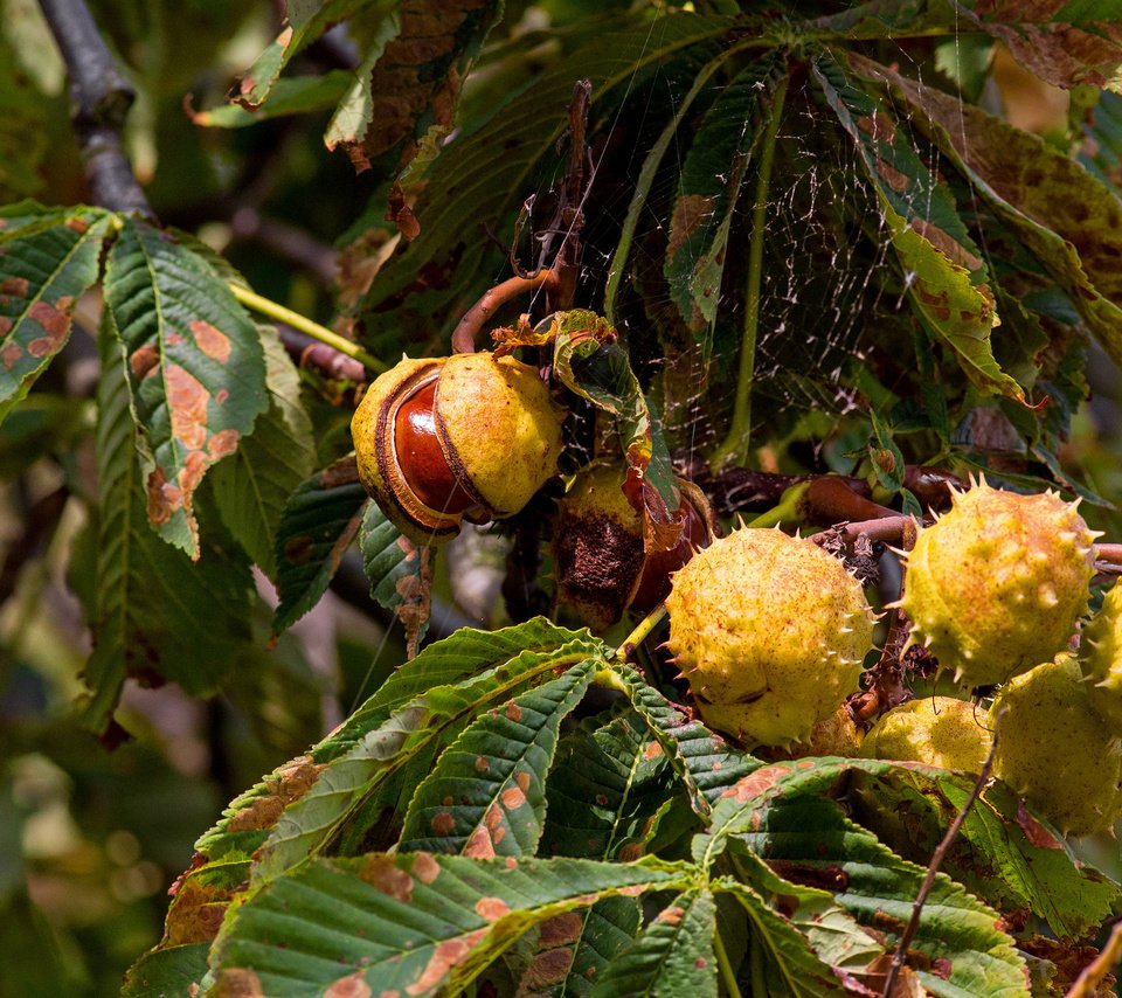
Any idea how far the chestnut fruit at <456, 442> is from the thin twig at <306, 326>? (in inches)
I get 5.5in.
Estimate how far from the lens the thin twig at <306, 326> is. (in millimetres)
560mm from the camera.
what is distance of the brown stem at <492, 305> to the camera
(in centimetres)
Depth: 45.6cm.
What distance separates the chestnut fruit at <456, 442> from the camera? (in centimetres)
The camera is 43.4cm from the chestnut fruit at <456, 442>.
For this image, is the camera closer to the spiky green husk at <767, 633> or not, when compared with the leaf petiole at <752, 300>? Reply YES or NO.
YES
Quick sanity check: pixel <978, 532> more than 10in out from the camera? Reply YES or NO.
YES
